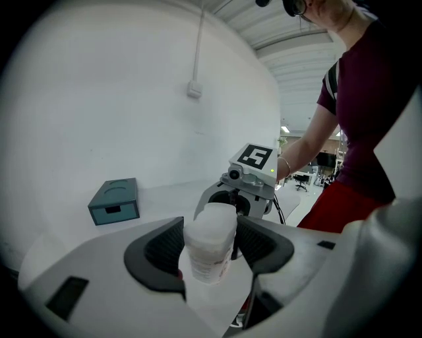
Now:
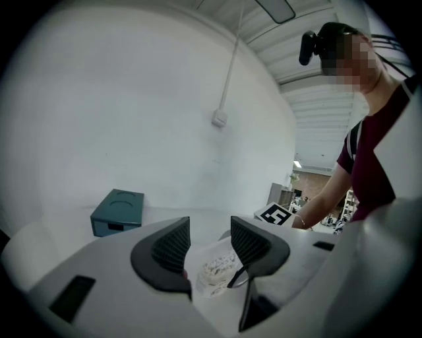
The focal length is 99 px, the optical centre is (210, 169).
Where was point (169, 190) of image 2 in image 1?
[159, 169]
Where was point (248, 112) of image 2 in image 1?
[224, 80]
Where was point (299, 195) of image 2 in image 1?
hidden
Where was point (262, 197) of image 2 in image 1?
hidden
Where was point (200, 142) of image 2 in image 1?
[178, 116]
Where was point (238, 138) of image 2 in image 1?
[217, 107]
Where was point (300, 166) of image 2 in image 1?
[288, 131]
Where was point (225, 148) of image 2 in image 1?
[205, 119]
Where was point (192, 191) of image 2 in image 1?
[182, 165]
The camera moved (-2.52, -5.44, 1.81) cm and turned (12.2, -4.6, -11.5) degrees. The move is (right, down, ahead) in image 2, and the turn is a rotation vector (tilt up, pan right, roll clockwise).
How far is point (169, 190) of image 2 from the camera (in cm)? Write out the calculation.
Match in image 1: (159, 169)
Lens distortion: small
Corrected for the turn = (159, 169) rotated by (-12.2, 4.6, 11.5) degrees = (167, 181)
Parallax in y = 181 - 190 = -9 px, too small to triangulate
Depth ≈ 49.8 cm
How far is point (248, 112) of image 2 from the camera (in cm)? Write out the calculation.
Match in image 1: (224, 80)
Lens distortion: too large to triangulate
Depth ≈ 76.0 cm
